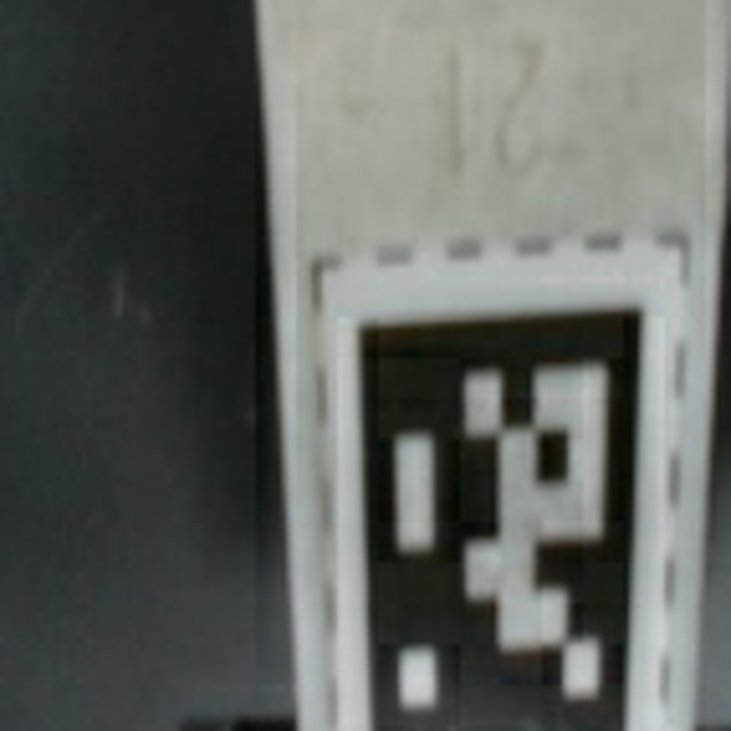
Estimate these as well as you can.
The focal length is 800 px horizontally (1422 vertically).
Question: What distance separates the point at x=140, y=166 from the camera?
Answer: The depth is 88 mm.

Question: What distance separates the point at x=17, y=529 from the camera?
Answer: The depth is 98 mm.

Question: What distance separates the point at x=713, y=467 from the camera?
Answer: The depth is 88 mm.

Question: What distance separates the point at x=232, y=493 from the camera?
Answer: The depth is 94 mm.

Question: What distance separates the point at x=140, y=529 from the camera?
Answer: The depth is 96 mm.

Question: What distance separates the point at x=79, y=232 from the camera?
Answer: The depth is 90 mm.

